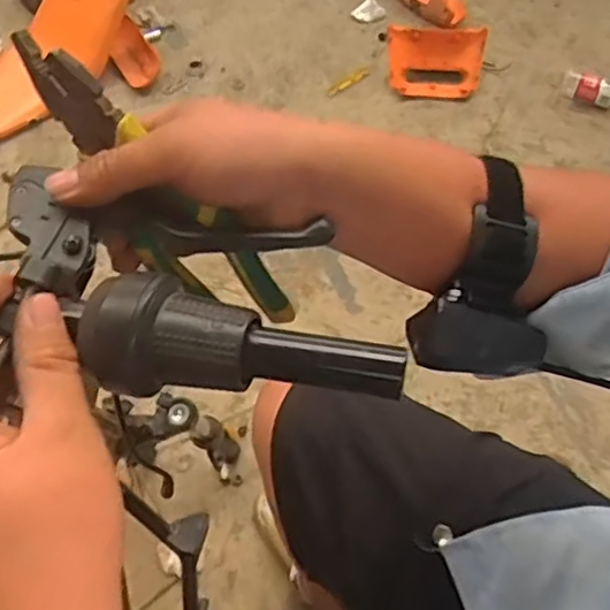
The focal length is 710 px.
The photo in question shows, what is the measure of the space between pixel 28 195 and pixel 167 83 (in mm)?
1552

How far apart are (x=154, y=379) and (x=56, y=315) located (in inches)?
1.89

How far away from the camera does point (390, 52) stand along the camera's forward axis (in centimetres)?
173.6

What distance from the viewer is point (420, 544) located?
0.543m

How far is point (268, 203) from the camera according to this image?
13.51 inches

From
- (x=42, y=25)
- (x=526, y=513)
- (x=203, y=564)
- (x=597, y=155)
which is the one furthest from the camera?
(x=42, y=25)

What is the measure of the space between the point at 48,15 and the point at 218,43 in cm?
44.1

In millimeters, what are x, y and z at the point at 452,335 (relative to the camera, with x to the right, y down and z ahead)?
(75, 15, 362)

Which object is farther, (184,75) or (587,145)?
(184,75)

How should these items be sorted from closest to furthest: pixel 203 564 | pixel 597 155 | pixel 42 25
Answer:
pixel 203 564, pixel 597 155, pixel 42 25

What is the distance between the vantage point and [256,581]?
106.9cm

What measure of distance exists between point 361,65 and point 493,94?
360mm

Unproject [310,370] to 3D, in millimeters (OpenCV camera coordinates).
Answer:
(2, 26, 300)

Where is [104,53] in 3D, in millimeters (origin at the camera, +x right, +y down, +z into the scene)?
(-528, -662, 1816)

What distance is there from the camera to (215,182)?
0.332m

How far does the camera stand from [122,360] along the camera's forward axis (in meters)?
0.299

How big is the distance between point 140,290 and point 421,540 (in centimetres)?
33.8

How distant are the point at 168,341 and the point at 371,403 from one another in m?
0.328

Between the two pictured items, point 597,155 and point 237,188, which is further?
point 597,155

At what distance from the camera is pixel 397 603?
0.565 metres

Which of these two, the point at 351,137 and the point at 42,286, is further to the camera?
the point at 351,137

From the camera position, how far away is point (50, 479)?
259 millimetres

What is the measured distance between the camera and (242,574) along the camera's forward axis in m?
1.078
